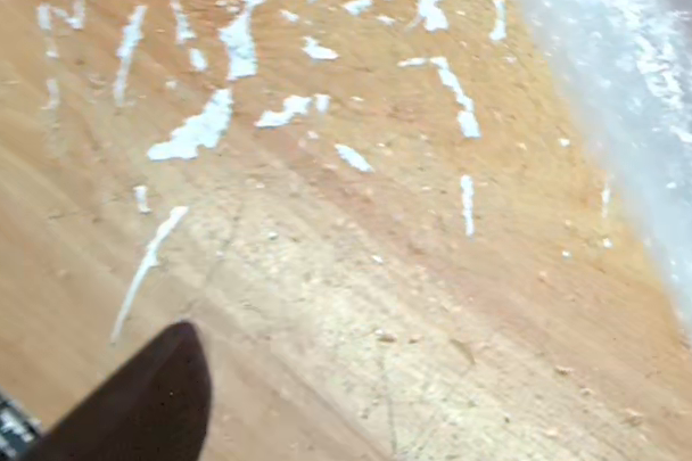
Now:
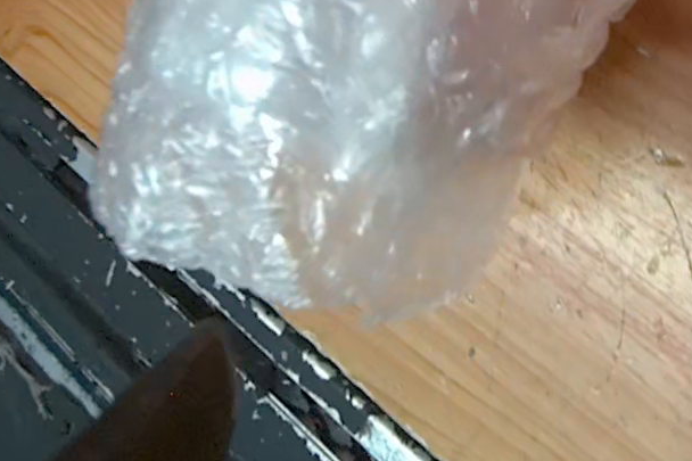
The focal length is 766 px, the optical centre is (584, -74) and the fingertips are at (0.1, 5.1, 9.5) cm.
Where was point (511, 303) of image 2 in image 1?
[259, 442]
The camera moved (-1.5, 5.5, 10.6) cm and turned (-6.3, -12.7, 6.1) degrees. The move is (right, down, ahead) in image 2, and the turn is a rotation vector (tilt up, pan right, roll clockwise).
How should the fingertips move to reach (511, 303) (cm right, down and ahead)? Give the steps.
In image 1: (259, 442)
Lens distortion: small, but non-square pixels can throw off triangulation
Depth: about 19.5 cm
Right of the camera: about -1.8 cm
Down from the camera: about 9.0 cm
From the fingertips = (right, down, depth) - fingertips = (-1.8, 9.0, 19.5) - (0.1, 5.1, 9.5) = (-1.9, 3.9, 10.0) cm
Between the fingers? no
